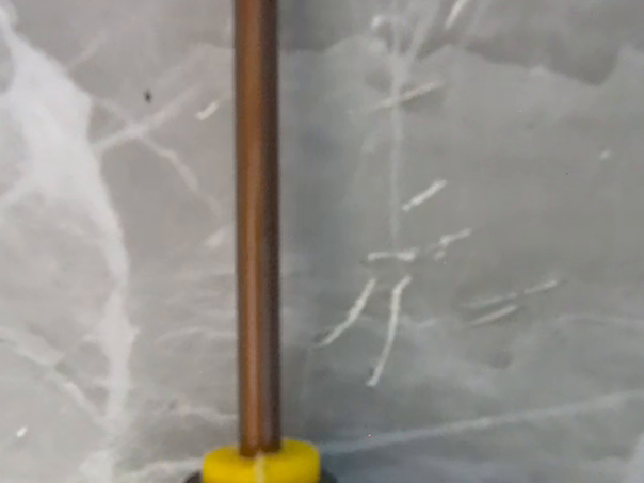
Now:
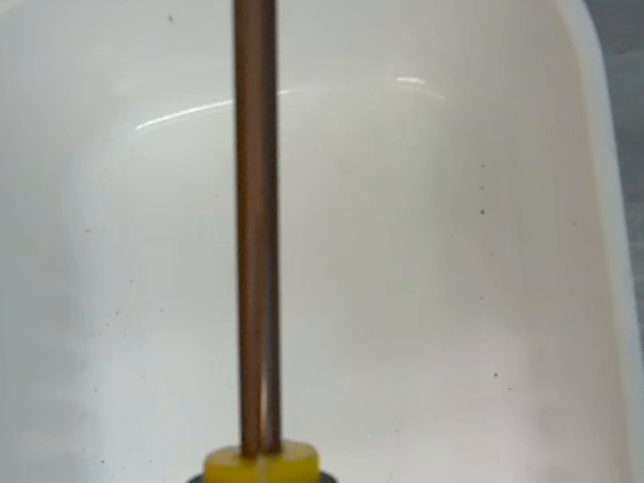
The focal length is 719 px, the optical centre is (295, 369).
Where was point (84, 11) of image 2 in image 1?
out of view
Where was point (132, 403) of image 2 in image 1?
out of view
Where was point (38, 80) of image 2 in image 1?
out of view
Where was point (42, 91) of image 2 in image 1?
out of view
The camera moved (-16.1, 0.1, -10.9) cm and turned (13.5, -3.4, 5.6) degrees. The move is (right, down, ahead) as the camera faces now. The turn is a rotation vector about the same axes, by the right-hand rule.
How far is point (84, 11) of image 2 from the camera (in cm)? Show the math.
In image 1: out of view, so can't triangulate
Depth ≈ 18.5 cm
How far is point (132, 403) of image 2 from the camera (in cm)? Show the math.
In image 1: out of view, so can't triangulate
Depth ≈ 22.9 cm
